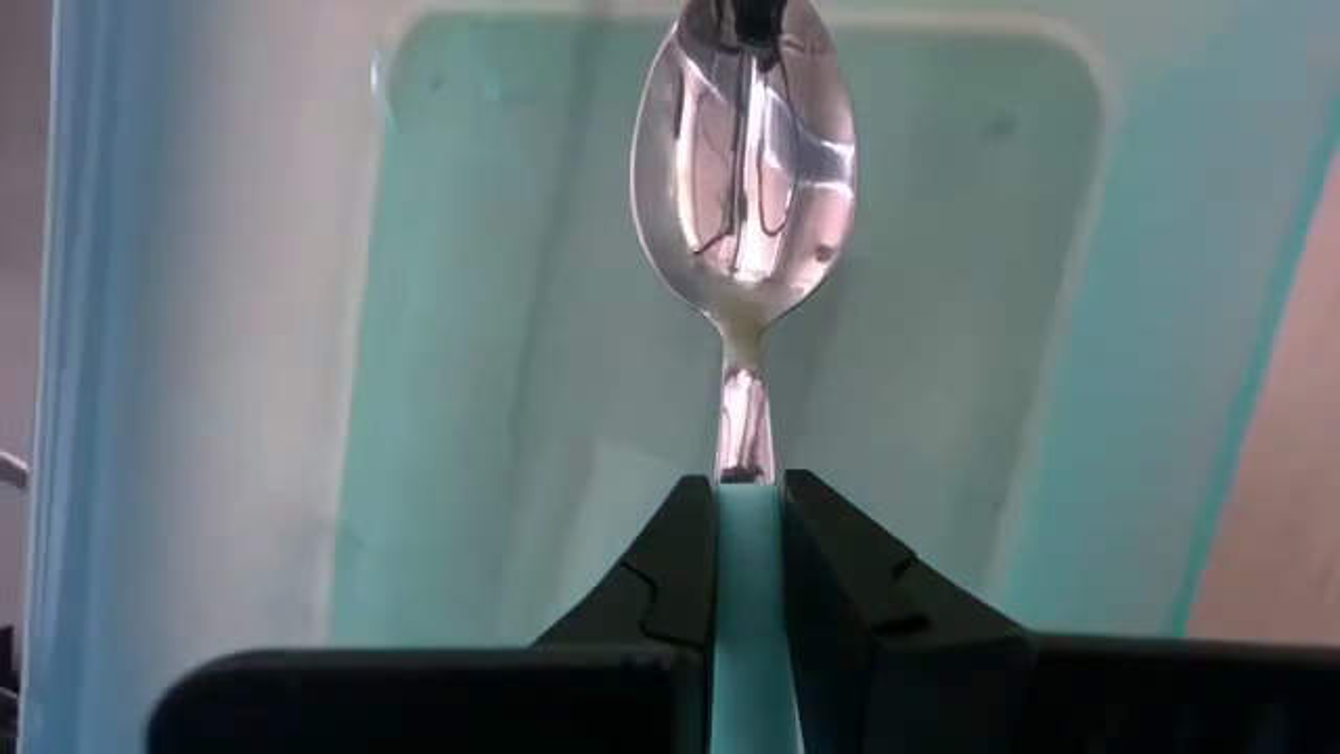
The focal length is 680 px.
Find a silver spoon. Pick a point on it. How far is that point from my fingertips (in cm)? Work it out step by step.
Where the fingertips would meet: pixel (738, 502), depth ~ 11.0 cm
Silver spoon: pixel (746, 122), depth ~ 10.5 cm
Forward = object depth - fingertip depth = 10.5 - 11.0 = -0.5 cm
Right of the fingertips ~ 0.1 cm
Down from the fingertips ~ -5.9 cm
Straight-line distance = sqrt(forward**2 + right**2 + down**2) = sqrt((-0.5)**2 + 0.1**2 + (-5.9)**2) = 5.9 cm
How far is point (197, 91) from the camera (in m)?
0.200
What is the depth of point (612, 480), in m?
0.161
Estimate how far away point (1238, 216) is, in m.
0.116
